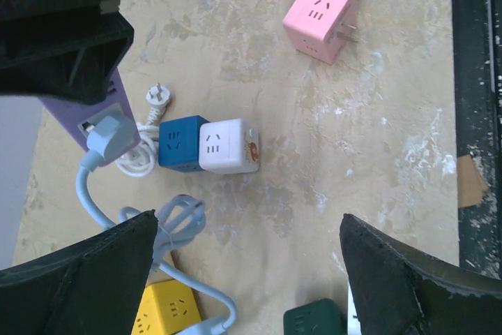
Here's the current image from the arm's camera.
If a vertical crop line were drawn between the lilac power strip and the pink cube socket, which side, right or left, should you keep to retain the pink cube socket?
right
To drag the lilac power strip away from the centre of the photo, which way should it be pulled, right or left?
left
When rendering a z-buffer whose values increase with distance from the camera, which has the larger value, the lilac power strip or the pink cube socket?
the pink cube socket
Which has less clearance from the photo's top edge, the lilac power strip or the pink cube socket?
the pink cube socket
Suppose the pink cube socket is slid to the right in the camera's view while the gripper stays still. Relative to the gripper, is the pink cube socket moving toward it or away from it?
away from it
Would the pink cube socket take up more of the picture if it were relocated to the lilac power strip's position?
yes
